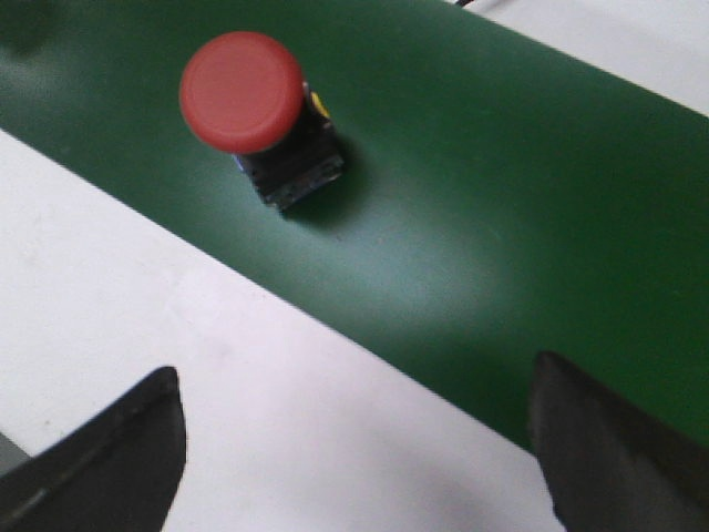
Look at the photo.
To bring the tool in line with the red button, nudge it left.
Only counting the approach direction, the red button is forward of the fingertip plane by 6.0 cm.
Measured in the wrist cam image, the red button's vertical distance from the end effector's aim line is 5.9 cm up.
